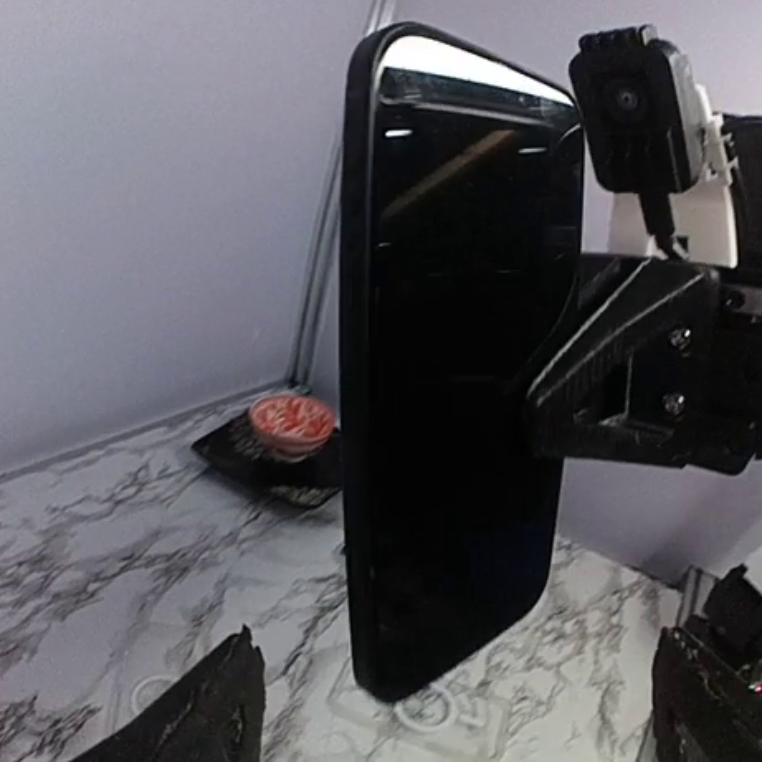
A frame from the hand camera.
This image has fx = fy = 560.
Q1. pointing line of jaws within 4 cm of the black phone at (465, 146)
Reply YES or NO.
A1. NO

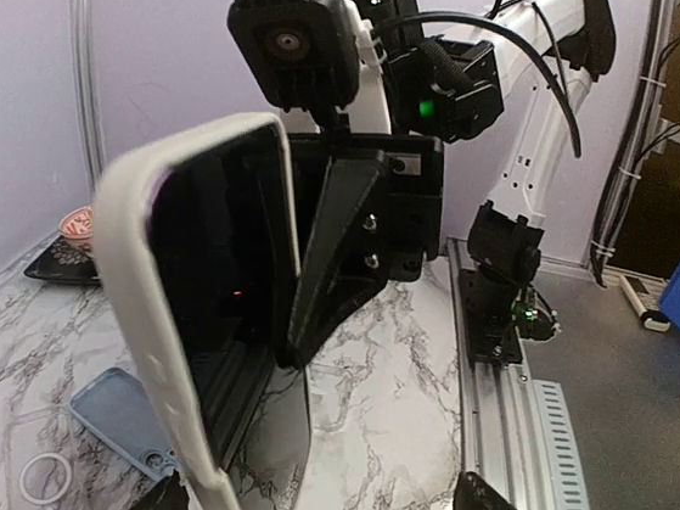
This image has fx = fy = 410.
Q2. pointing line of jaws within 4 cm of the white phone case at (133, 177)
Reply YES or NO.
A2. NO

